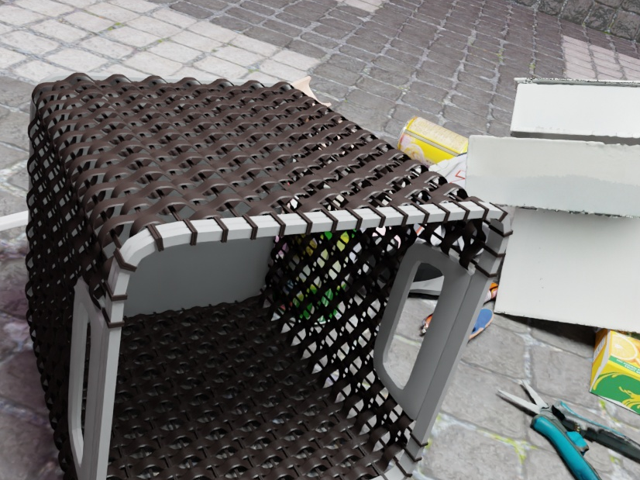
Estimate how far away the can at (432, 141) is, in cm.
104.4
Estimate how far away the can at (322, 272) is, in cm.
67.5
